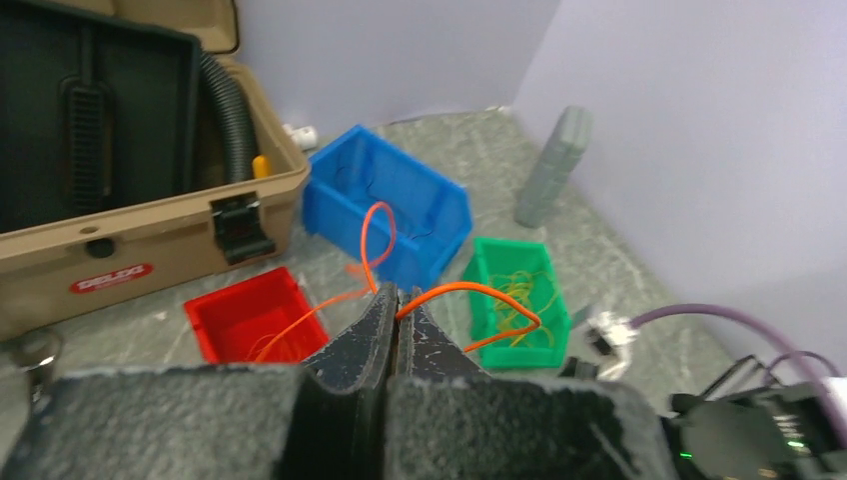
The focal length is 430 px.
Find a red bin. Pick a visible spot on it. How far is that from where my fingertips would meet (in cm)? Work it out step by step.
Where the fingertips would meet: pixel (404, 293), depth ≈ 14.9 cm
Red bin: pixel (245, 309), depth ≈ 53.1 cm
Forward = object depth − fingertip depth = 53.1 − 14.9 = 38.2 cm
Right of the fingertips ≈ -21.3 cm
Down from the fingertips ≈ 6.5 cm
Total distance = √(forward² + right² + down²) = √(38.2² + (-21.3)² + 6.5²) = 44.2 cm
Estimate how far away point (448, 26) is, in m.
0.776
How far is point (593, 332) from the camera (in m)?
0.356
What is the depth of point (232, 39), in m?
0.574
